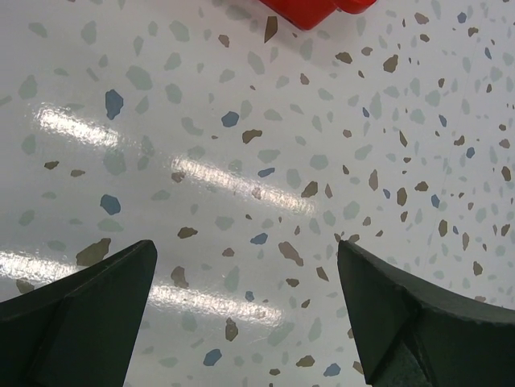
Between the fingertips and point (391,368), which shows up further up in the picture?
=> the fingertips
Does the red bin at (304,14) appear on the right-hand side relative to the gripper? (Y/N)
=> Y
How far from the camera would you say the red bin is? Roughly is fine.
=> 259 mm
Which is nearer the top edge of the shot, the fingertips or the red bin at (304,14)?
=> the red bin at (304,14)
